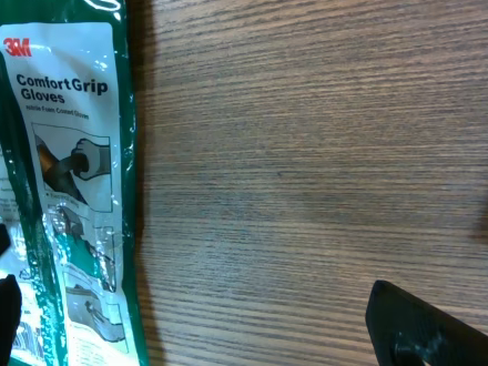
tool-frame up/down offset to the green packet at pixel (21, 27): 6.1 cm up
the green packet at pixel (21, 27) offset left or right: 7.7 cm to the left
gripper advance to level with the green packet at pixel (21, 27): 9.8 cm
